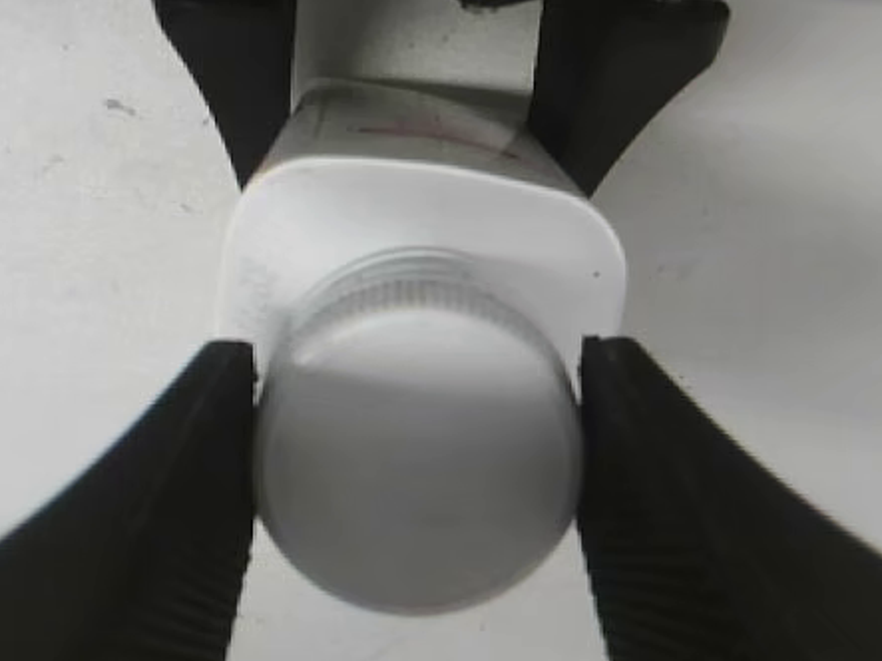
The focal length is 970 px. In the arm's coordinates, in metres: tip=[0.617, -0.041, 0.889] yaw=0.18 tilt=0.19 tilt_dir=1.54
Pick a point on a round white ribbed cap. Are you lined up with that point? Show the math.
Round white ribbed cap: at (417, 444)
Spot straight below the gripper: (421, 417)
Gap right in the image ≈ -0.001 m
Gap up in the image ≈ 0.002 m
Image right, in the arm's axes = (cos(yaw), sin(yaw)) = (cos(0.18), sin(0.18)) = (0.984, 0.179)
Image up, in the arm's axes = (-sin(yaw), cos(yaw)) = (-0.179, 0.984)
Move = gap right × image right + gap up × image up = -0.001 × (0.984, 0.179) + 0.002 × (-0.179, 0.984) = (-0.001, 0.002) m
Goal = tip + move = (0.617, -0.041) + (-0.001, 0.002) = (0.616, -0.039) m
Length of the move = √((-0.001)² + 0.002²) = 0.002 m
Lined up (within 0.02 m)? 0.002 < 0.02, so yes
